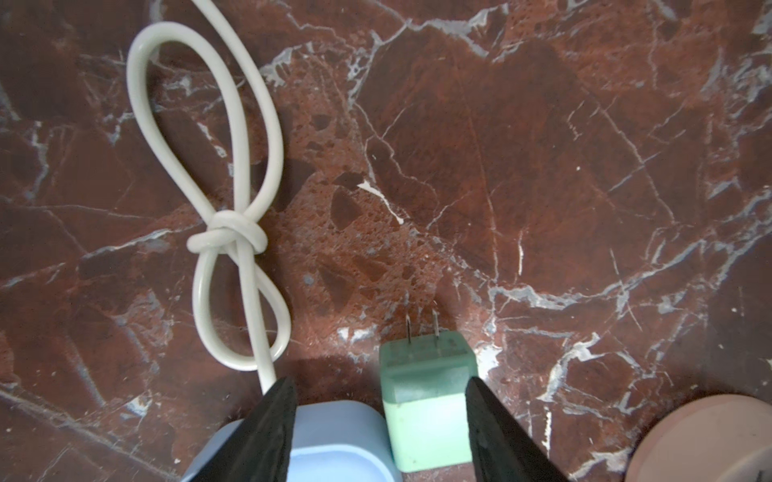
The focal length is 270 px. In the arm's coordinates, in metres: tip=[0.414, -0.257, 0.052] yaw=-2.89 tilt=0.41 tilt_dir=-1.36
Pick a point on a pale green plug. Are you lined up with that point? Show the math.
Pale green plug: at (426, 417)
Where the gripper would land: (381, 368)
Gap right in the image ≈ 0.019 m
Gap up in the image ≈ -0.018 m
Image right, in the arm's axes = (cos(yaw), sin(yaw)) = (cos(-2.89), sin(-2.89)) = (-0.969, -0.249)
Image up, in the arm's axes = (-sin(yaw), cos(yaw)) = (0.249, -0.969)
Move = gap right * image right + gap up * image up = 0.019 * (-0.969, -0.249) + (-0.018) * (0.249, -0.969) = (-0.023, 0.013) m
New position = tip + move = (0.414, -0.257) + (-0.023, 0.013) = (0.391, -0.244) m
Distance to move = sqrt((-0.023)^2 + 0.013^2) = 0.026 m
Lined up (within 0.02 m)? 0.026 >= 0.02, so no
